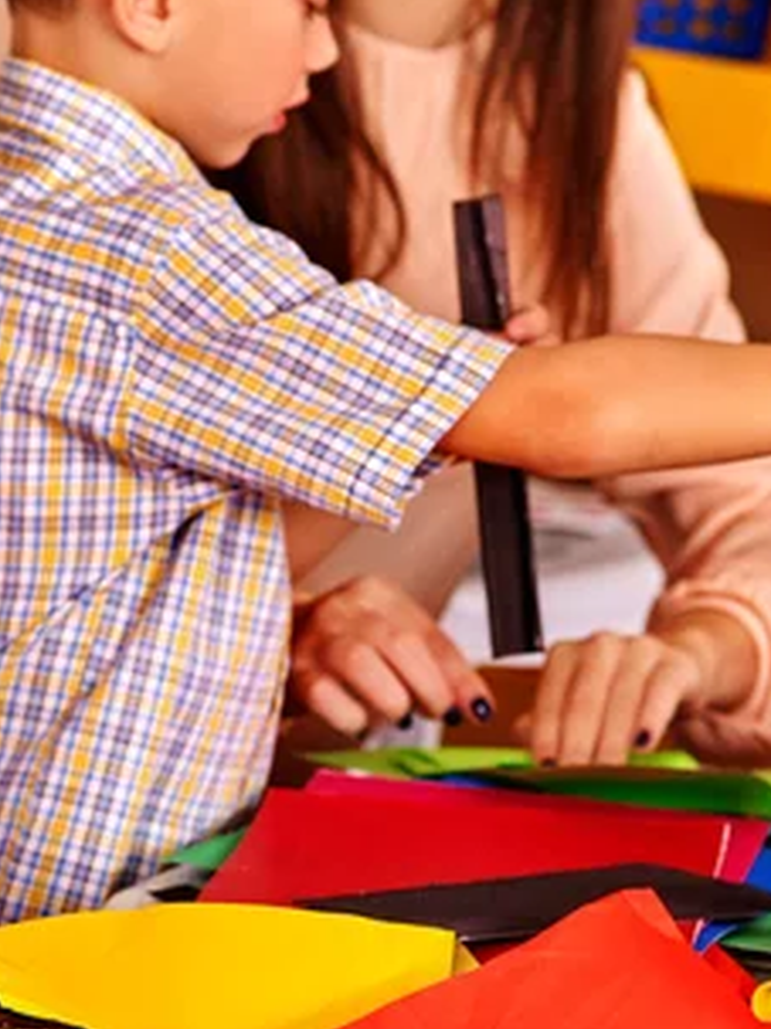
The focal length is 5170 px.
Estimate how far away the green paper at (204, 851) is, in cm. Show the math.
Opposite edges: (170, 861), (246, 832)
Physical size: about 3.4 cm
Size in pixels = sqrt((246 - 170)^2 + (861 - 832)^2) = 81 px
Depth = focal length * physical size / size in pixels = 5170 * 3.4 / 81 = 217.0 cm
